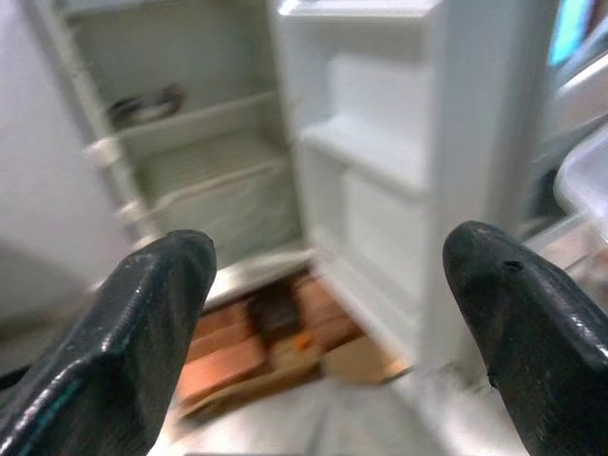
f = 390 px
Q1. Looking at this photo, is the spot at (278, 399) or the spot at (540, 112) farther from where the picture was taken?
A1. spot at (278, 399)

Q2. Range to the spot at (159, 161)? Answer in m.
A2. 0.950

Q3. How far does the spot at (86, 93) lie from the point of view of this shot? Answer in m.
A3. 0.606

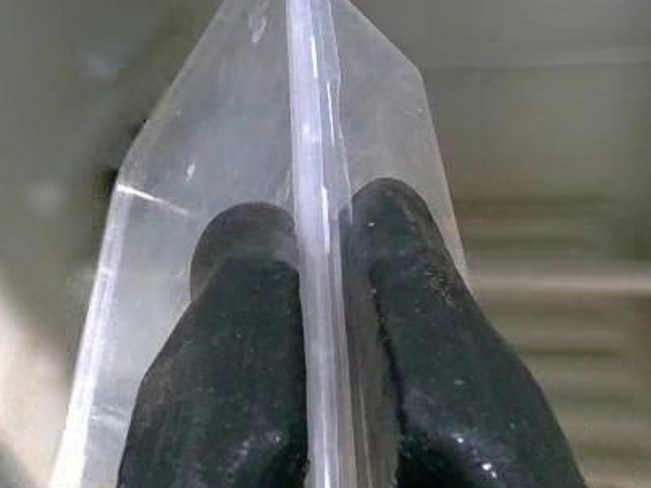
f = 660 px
Q4. Looking at this photo, is the spot at (328, 207) or the spot at (433, 361) farther from where the picture was taken?
A4. spot at (328, 207)

Q5. Range to the spot at (406, 356)? Answer in m.
A5. 0.063

Q6. How far does the spot at (327, 238) lie from the point of view of this shot? Answer in m.
A6. 0.086

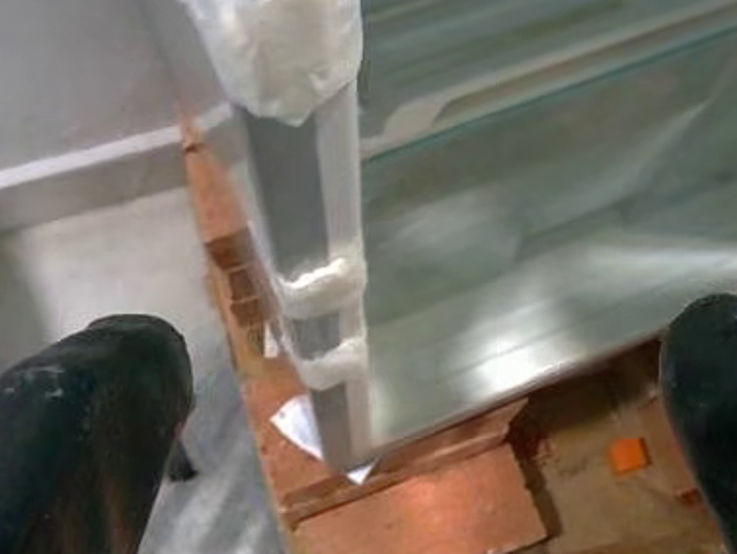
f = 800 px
Q7. Looking at this photo, is the spot at (285, 26) or the spot at (190, 207) farther from where the picture was taken?
A7. spot at (190, 207)

Q8. Range to the spot at (156, 276)? Answer in m.
A8. 0.834

Q9. How far does the spot at (172, 160) lie from the point of view of this shot? Answer in m.
A9. 0.856

